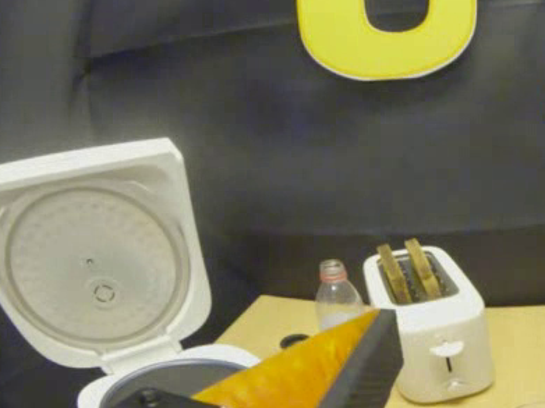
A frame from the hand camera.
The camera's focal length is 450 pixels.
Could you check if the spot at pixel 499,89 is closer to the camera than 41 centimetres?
No
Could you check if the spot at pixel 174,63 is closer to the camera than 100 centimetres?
Yes
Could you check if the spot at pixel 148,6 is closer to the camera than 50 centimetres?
No
